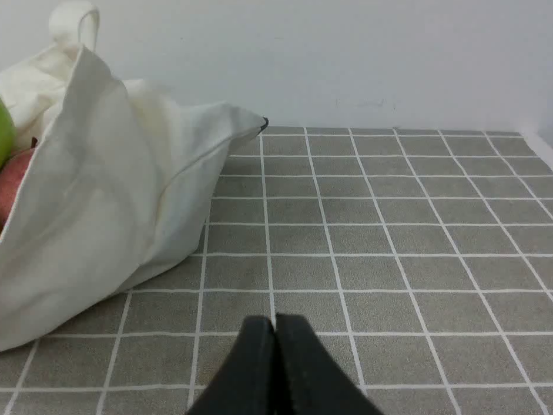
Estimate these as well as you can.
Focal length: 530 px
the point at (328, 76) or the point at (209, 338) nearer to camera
point at (209, 338)

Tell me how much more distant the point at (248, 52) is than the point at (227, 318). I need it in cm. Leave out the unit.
18.9

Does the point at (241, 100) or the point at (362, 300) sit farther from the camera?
point at (241, 100)

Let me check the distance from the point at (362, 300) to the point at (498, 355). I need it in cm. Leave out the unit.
27.5

